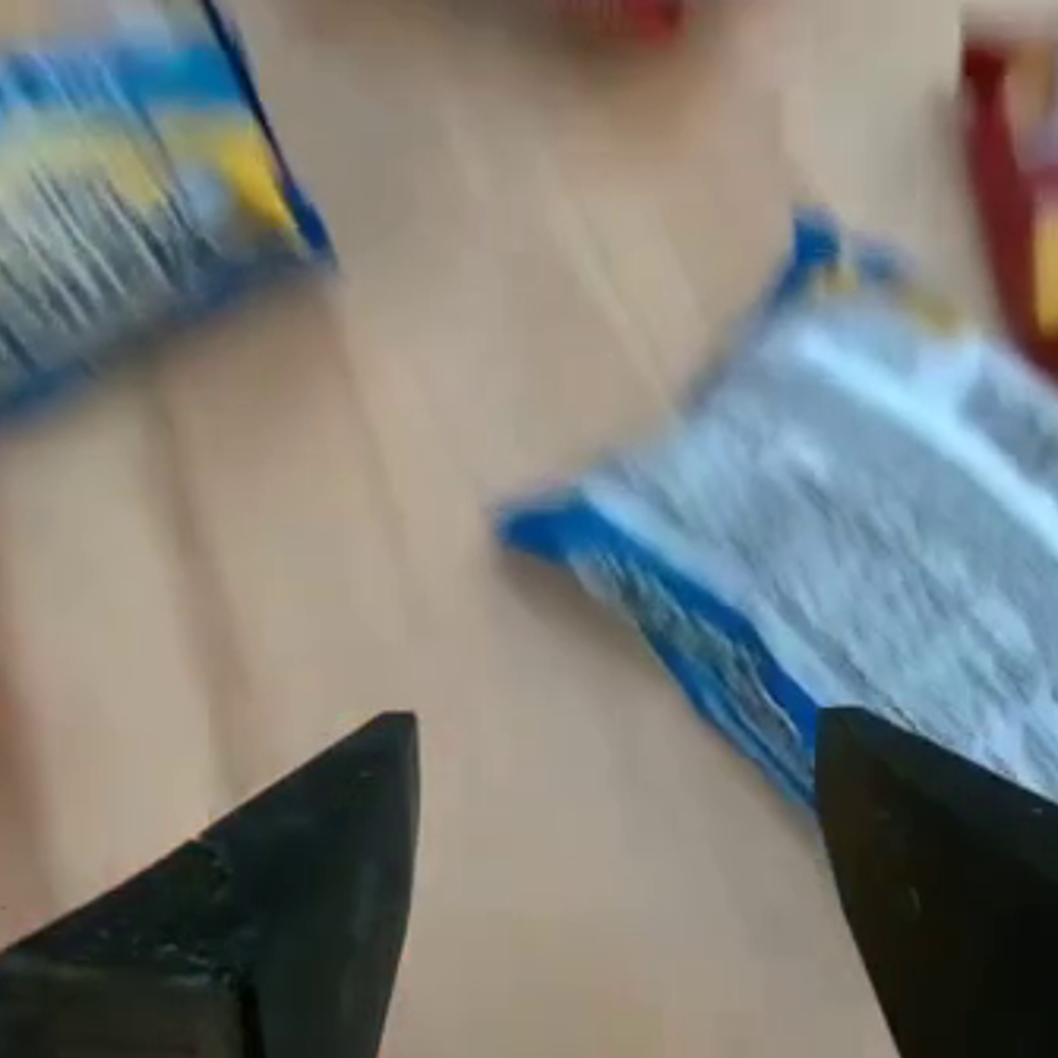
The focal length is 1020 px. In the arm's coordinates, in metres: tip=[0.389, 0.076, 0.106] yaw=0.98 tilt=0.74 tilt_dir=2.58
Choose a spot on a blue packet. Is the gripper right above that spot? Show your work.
Blue packet: at (885, 541)
Spot straight below the gripper: (584, 865)
Offset right in the picture ≈ 0.060 m
Offset up in the picture ≈ 0.058 m
Picture right, in the arm's axes = (cos(yaw), sin(yaw)) = (cos(0.98), sin(0.98)) = (0.557, 0.830)
Picture up, in the arm's axes = (-sin(yaw), cos(yaw)) = (-0.830, 0.557)
Move = offset right × picture right + offset up × picture up = 0.060 × (0.557, 0.830) + 0.058 × (-0.830, 0.557) = (-0.015, 0.082) m
Target = tip + move = (0.389, 0.076) + (-0.015, 0.082) = (0.374, 0.158) m
Length of the move = √((-0.015)² + 0.082²) = 0.083 m
Lined up (within 0.02 m)? 0.083 ≥ 0.02, so no
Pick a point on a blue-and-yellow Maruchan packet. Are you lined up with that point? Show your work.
Blue-and-yellow Maruchan packet: at (11, 191)
Spot straight below the gripper: (584, 865)
Offset right in the picture ≈ -0.129 m
Offset up in the picture ≈ 0.144 m
Picture right, in the arm's axes = (cos(yaw), sin(yaw)) = (cos(0.98), sin(0.98)) = (0.557, 0.830)
Picture up, in the arm's axes = (-sin(yaw), cos(yaw)) = (-0.830, 0.557)
Move = offset right × picture right + offset up × picture up = -0.129 × (0.557, 0.830) + 0.144 × (-0.830, 0.557) = (-0.191, -0.027) m
Target = tip + move = (0.389, 0.076) + (-0.191, -0.027) = (0.198, 0.049) m
Length of the move = √((-0.191)² + (-0.027)²) = 0.193 m
Lined up (within 0.02 m)? 0.193 ≥ 0.02, so no
